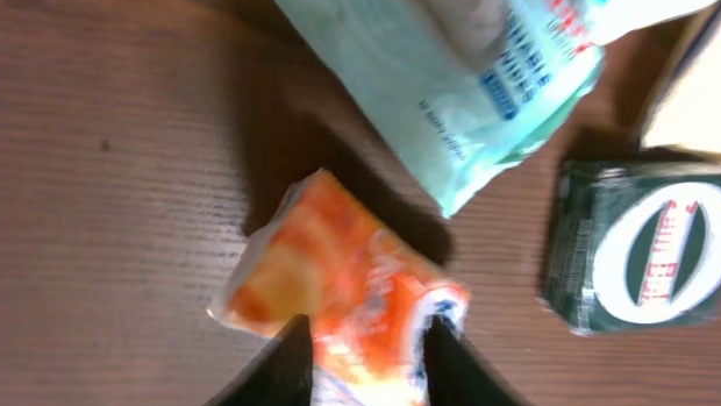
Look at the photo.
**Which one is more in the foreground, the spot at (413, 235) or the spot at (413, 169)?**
the spot at (413, 169)

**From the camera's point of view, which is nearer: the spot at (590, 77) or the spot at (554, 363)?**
the spot at (590, 77)

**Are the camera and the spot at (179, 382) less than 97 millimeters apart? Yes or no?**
no

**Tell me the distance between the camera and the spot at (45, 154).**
121 millimeters

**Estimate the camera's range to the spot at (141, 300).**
141 millimeters

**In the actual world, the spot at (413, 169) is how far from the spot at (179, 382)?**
128 millimeters

